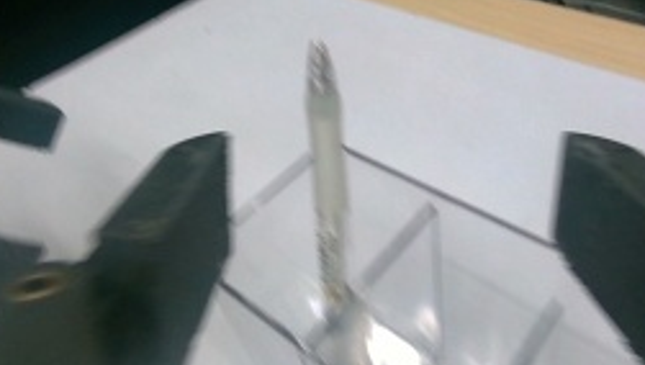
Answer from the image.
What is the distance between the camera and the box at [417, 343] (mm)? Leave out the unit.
244

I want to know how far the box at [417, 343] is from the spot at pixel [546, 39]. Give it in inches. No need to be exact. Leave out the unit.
11

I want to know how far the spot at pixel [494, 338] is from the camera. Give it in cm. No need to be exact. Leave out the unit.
24

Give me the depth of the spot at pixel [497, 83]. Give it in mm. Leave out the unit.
360

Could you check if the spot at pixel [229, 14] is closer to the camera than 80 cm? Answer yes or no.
yes

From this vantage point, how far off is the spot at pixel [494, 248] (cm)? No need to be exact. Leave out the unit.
27

